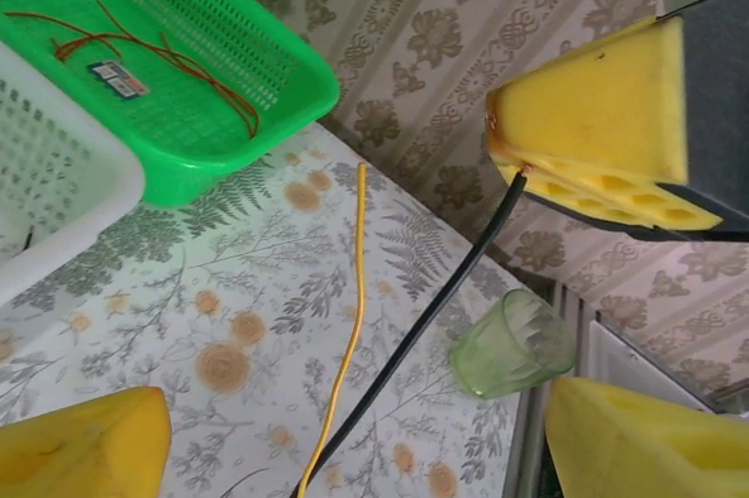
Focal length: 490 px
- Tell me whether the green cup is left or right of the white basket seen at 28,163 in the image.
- Right.
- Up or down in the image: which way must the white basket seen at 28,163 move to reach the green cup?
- Down.
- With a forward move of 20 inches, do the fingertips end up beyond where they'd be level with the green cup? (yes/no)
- Yes.
